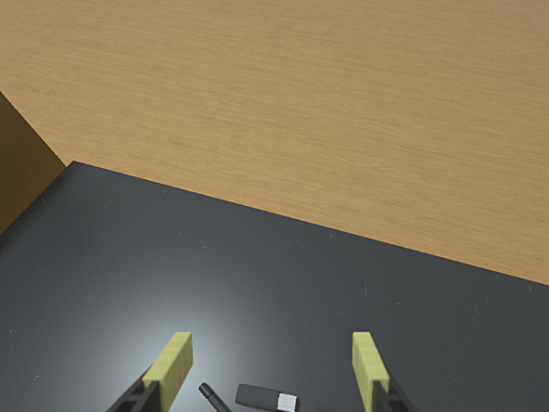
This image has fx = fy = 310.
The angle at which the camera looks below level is 55°.
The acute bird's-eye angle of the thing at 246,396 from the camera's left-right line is 12°.
